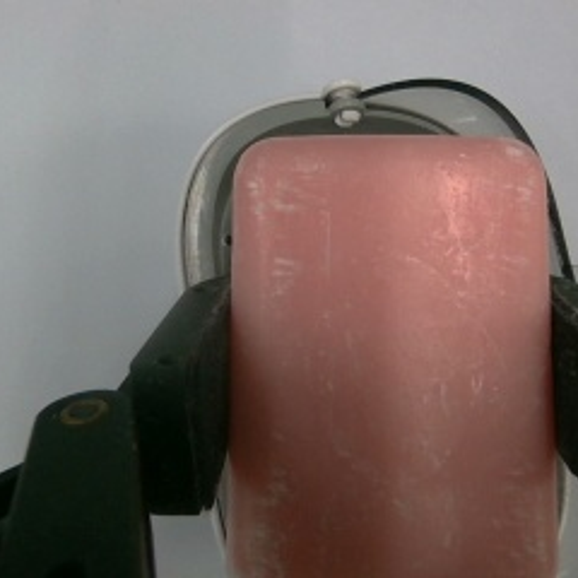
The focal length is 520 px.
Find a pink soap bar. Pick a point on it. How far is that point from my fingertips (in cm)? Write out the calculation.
Where the fingertips would meet: pixel (382, 329), depth: about 11.2 cm
Pink soap bar: pixel (393, 432), depth: about 8.1 cm
Forward = object depth - fingertip depth = 8.1 - 11.2 = -3.1 cm
Right of the fingertips: about -0.1 cm
Down from the fingertips: about 1.4 cm
Distance = sqrt(forward^2 + right^2 + down^2) = sqrt((-3.1)^2 + (-0.1)^2 + 1.4^2) = 3.4 cm
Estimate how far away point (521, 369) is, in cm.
8.3
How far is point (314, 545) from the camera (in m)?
0.08
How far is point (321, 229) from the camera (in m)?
0.08
